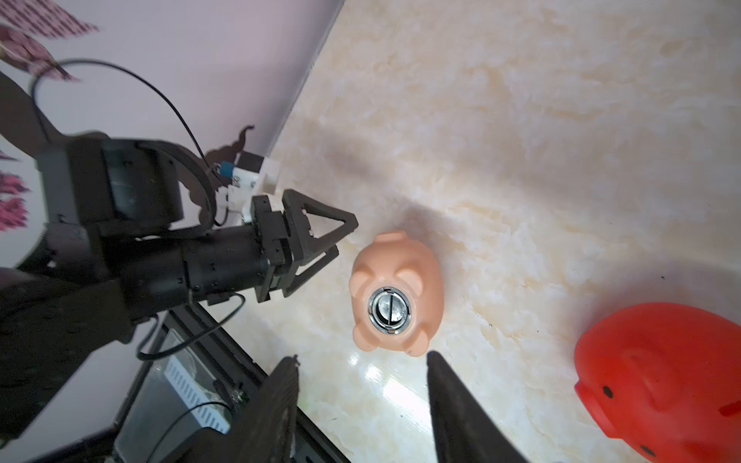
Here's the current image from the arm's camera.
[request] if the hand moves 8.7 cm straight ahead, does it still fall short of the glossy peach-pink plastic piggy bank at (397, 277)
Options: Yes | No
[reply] Yes
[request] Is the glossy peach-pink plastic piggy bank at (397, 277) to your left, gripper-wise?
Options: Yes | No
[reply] No
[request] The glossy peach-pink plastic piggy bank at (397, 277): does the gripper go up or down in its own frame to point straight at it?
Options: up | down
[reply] down
